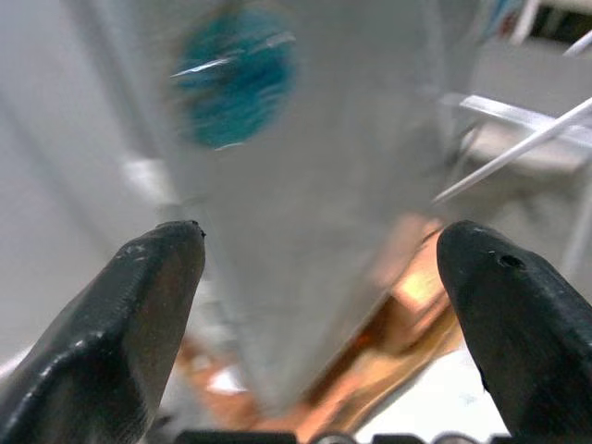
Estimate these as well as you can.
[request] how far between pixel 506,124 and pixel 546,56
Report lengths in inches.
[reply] 12.3 inches.
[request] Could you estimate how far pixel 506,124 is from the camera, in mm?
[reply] 707 millimeters.
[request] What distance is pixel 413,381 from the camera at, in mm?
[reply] 748 millimeters.
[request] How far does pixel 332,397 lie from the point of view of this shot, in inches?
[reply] 26.3 inches.
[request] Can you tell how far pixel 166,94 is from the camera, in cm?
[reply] 16.0 centimeters.
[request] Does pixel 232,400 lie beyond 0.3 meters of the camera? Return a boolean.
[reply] True
